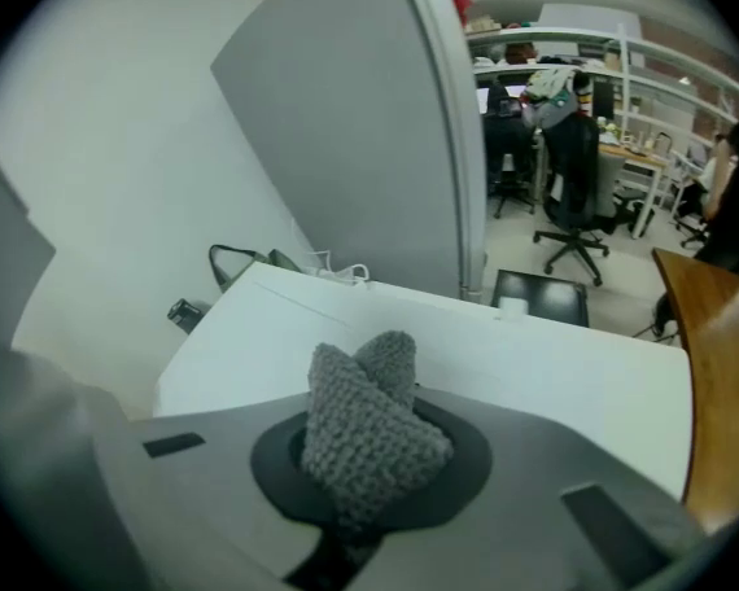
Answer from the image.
Q: depth check: the spot at pixel (514, 202) beyond the spot at pixel (455, 232)?
A: yes
Q: what is distance of the spot at pixel (210, 272) to the camera
A: around 533 millimeters
Q: Which has the larger distance to the camera, the spot at pixel (471, 154) or the spot at pixel (296, 249)?
A: the spot at pixel (296, 249)
Q: Could you figure out which of the spot at pixel (326, 303) and the spot at pixel (488, 136) is farther away?
A: the spot at pixel (488, 136)
Q: How far from the spot at pixel (210, 272) is the spot at pixel (296, 249)?
A: around 331 millimeters
